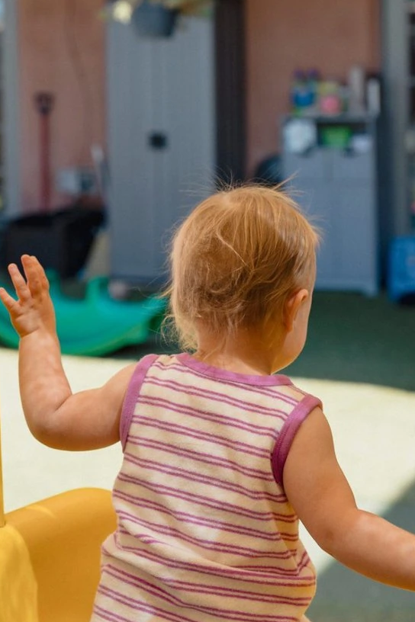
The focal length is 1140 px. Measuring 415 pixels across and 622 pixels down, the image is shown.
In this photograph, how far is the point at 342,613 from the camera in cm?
284

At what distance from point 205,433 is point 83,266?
6.46m

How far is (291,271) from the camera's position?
1357mm

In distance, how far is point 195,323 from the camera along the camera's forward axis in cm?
139

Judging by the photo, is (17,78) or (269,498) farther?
(17,78)

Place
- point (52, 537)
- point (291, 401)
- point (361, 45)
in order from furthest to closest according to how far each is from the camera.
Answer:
point (361, 45) → point (52, 537) → point (291, 401)

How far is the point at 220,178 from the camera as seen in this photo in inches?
278

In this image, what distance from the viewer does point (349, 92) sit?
7.46 meters

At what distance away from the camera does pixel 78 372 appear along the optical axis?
5233mm

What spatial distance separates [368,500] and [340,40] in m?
4.67

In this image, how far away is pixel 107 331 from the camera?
5.79 meters

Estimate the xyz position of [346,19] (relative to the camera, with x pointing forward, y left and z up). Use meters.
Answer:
(7.47, -0.93, 1.94)

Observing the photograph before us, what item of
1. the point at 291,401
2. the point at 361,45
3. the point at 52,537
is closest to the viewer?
the point at 291,401

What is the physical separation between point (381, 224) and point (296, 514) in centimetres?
646

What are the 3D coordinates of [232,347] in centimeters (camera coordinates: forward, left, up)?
(138, -3, -4)

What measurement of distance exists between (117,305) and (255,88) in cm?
254

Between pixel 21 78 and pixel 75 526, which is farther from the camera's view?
pixel 21 78

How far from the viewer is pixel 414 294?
22.6 feet

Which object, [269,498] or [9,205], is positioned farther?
[9,205]

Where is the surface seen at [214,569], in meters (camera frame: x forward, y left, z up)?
(1.32, -0.01, -0.29)

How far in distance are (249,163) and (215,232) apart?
21.8ft

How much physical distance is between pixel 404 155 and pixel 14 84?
113 inches

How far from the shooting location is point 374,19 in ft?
24.3
